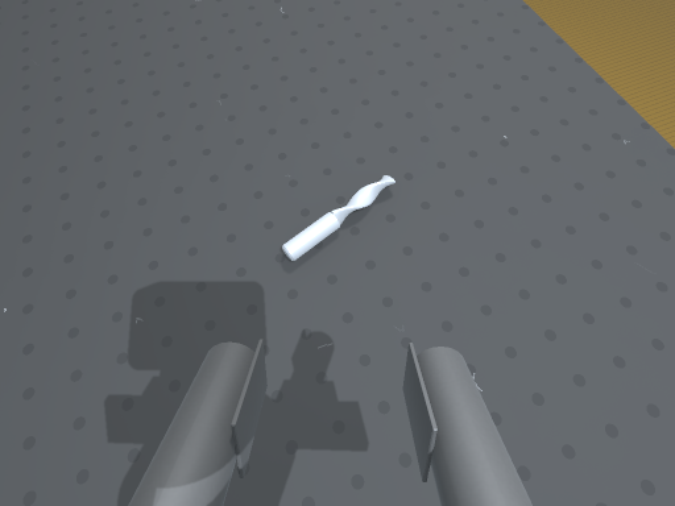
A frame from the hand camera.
Operator: What's the depth of the spot at pixel <255, 276> in this frame?
1) 11 cm
2) 22 cm
3) 31 cm
4) 15 cm
Robot: 2
Operator: What is the depth value of the spot at pixel <193, 280>?
1) 22 cm
2) 15 cm
Robot: 1
Operator: The spot at pixel <658, 216> is how far from the camera?
1) 11 cm
2) 16 cm
3) 8 cm
4) 23 cm
Robot: 4
Operator: How much distance separates the camera from the spot at pixel <638, 310>?
1) 31 cm
2) 20 cm
3) 46 cm
Robot: 2
Operator: I want to know how far the spot at pixel <20, 189> is from the camera.
1) 14 cm
2) 25 cm
Robot: 2
Operator: How distant is the spot at pixel <255, 276> from the spot at pixel <20, 189>?
1) 20 cm
2) 12 cm
Robot: 1
Operator: Estimate how far from the lens the spot at pixel <193, 223> is.
1) 44 cm
2) 24 cm
Robot: 2
